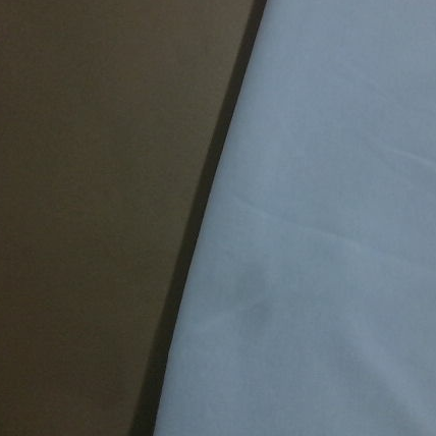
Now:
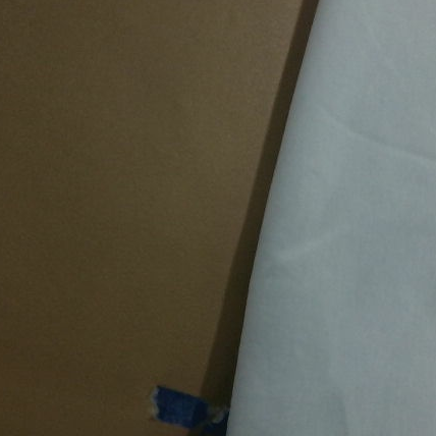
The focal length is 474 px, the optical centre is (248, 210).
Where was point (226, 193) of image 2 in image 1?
[148, 274]
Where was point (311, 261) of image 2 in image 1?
[224, 331]
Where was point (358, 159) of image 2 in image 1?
[268, 239]
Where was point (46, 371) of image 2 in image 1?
out of view
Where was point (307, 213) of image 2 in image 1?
[221, 289]
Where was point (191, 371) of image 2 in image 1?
[113, 431]
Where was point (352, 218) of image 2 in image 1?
[263, 291]
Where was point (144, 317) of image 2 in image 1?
[72, 386]
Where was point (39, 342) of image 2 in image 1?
out of view
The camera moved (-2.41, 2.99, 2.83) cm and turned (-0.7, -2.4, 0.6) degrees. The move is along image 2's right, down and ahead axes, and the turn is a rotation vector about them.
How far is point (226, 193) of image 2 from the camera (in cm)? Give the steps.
Same point in image 1: (148, 274)
Lens distortion: small
Corrected for the turn = (148, 274) rotated by (0.7, 2.4, -0.6) degrees = (169, 269)
Disparity in y = 269 - 193 = 76 px
Pixels from centre = 269 - 210 = 59 px
Depth = (focal length × move down - pixels from centre × move ahead) / disparity = (474 × 2.99 - 59 × 2.83) / 76 = (1417.26 - 166.97) / 76 = 1250.29 / 76 = 16.5 cm
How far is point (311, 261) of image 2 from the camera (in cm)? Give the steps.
Same point in image 1: (224, 331)
Lens distortion: small
Corrected for the turn = (224, 331) rotated by (0.7, 2.4, -0.6) degrees = (245, 325)
Disparity in x = 245 - 311 = -66 px
Pixels from centre = 245 - 248 = -3 px
Depth = (focal length × move right - pixels from centre × move ahead) / disparity = (474 × (-2.41) - (-3) × 2.83) / (-66) = (-1142.34 - (-8.49)) / (-66) = -1133.85 / (-66) = 17.2 cm
